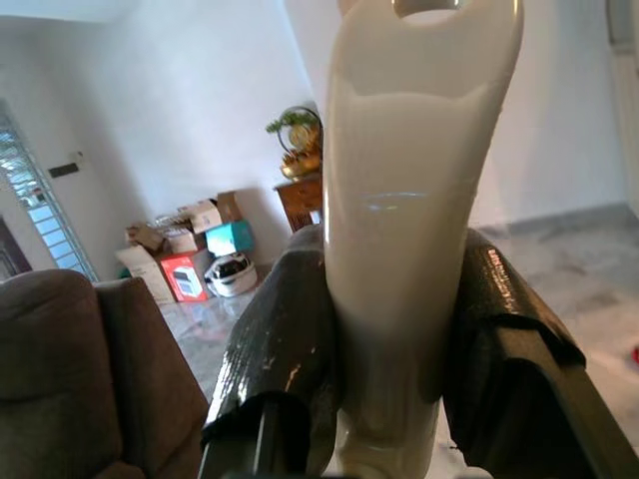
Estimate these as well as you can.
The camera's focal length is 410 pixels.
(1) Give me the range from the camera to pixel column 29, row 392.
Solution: 777mm
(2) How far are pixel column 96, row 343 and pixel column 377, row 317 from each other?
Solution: 897mm
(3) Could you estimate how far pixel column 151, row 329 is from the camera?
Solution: 879mm
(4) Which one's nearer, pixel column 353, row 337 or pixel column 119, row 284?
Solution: pixel column 353, row 337
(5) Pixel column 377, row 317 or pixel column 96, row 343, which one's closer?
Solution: pixel column 377, row 317
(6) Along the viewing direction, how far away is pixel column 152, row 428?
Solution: 843mm
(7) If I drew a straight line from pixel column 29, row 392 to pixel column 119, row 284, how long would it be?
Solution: 252mm
